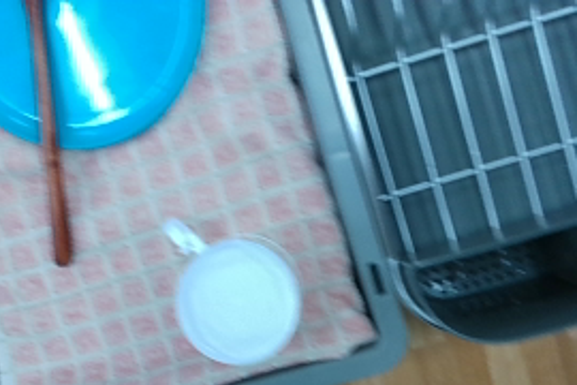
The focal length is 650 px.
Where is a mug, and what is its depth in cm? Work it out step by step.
Position in the image: (238, 300)
Opposite edges: (229, 240), (248, 365)
Size in pixels = sqrt((248 - 229)^2 + (365 - 240)^2) = 126 px
Actual size ≈ 6.8 cm
Distance = focal length * actual size / size in pixels = 650 * 6.8 / 126 = 35.1 cm
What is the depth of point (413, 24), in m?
0.460
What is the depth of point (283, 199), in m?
0.414
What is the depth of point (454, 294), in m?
0.466
